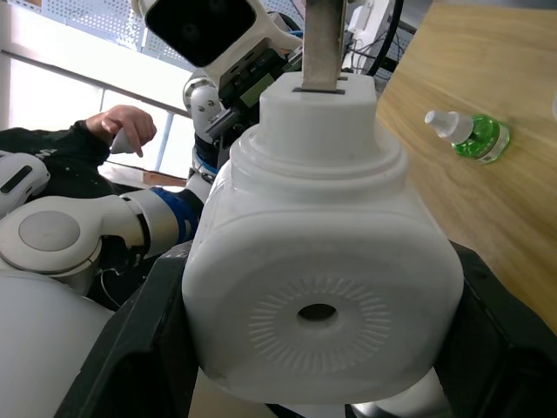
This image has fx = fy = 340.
Operator: Is the bottle or the white cap at pixel column 453, row 126 bigger in real life?
Robot: the bottle
Operator: For the bottle at pixel column 479, row 137 to reach the location of the white cap at pixel column 453, row 126, what distances along the camera's left/right, up/down and forward/back are needed? I need it in cm.
Robot: 3.0 cm left, then 0.8 cm up, then 1.0 cm back
